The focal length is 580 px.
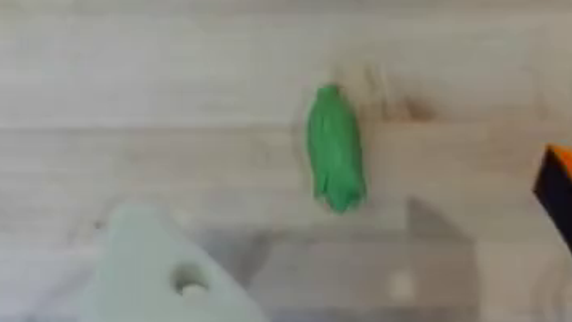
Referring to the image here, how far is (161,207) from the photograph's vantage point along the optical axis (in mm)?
425

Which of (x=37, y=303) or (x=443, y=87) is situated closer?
(x=37, y=303)

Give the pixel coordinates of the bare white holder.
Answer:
(167, 285)

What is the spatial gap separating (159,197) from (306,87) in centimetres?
13.8

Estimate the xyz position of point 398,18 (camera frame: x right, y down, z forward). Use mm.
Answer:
(88, -113, 460)

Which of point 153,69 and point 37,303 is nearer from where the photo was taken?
point 37,303

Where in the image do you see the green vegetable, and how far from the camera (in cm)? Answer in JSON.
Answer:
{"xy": [335, 144], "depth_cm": 40.1}

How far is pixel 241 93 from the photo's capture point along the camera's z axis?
0.443 m

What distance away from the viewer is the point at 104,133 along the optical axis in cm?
43.4

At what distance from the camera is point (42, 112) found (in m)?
0.436

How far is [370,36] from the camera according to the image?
45.6cm

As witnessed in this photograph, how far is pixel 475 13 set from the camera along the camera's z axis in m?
0.462

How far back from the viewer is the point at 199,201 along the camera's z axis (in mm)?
427

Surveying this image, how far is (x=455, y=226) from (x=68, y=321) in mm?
284

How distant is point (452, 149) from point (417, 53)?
8.0cm

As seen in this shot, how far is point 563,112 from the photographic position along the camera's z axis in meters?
0.447

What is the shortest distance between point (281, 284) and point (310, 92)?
14.4cm

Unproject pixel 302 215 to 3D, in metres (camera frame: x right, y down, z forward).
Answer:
(0.011, 0.039, 0.427)
